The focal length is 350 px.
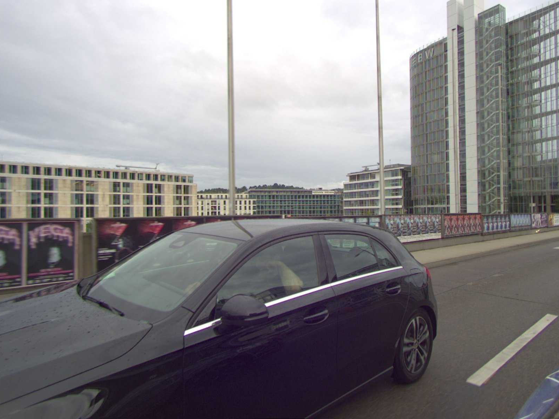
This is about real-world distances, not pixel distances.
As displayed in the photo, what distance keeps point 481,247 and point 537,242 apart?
5.66 meters

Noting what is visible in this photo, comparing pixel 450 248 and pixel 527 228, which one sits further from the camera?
pixel 527 228

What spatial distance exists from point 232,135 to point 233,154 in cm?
39

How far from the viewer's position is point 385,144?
443 inches

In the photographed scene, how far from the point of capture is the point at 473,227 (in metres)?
14.6

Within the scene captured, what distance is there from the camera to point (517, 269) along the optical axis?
8566 mm

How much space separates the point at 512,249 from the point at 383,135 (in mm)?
6664

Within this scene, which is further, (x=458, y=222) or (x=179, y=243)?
(x=458, y=222)

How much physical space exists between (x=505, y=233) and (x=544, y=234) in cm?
333

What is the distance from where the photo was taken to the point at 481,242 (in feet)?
46.2

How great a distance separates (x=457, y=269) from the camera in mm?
8654

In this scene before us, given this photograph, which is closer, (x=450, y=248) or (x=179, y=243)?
(x=179, y=243)

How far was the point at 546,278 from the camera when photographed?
761 cm

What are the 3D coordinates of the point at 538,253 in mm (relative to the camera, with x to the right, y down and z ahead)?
(8922, 1447, 12041)

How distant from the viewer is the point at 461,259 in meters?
10.3

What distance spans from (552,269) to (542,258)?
7.69 feet

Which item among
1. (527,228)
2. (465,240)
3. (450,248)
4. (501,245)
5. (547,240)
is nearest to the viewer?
(450,248)

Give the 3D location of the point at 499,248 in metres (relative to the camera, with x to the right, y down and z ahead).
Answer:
(7.87, 1.34, 12.46)

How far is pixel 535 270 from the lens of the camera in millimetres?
8438

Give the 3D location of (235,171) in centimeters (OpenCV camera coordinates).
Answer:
(-95, -80, 742)

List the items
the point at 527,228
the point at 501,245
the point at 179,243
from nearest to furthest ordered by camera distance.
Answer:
the point at 179,243, the point at 501,245, the point at 527,228

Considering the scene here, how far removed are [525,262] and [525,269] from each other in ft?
4.05

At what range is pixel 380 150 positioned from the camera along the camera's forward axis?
11214mm
